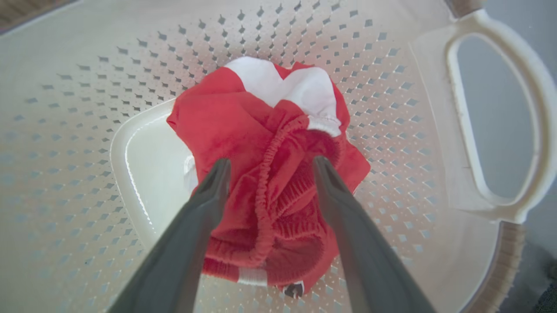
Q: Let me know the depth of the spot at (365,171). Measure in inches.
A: Estimated at 9.4 inches.
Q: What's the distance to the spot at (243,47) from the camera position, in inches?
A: Maybe 6.4 inches.
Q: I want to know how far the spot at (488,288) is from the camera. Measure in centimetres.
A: Looks like 12.4 centimetres.
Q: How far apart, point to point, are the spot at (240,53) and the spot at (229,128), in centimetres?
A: 7.1 centimetres or so.
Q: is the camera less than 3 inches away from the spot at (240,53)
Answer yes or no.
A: No.
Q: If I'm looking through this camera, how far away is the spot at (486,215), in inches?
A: The depth is 5.2 inches.
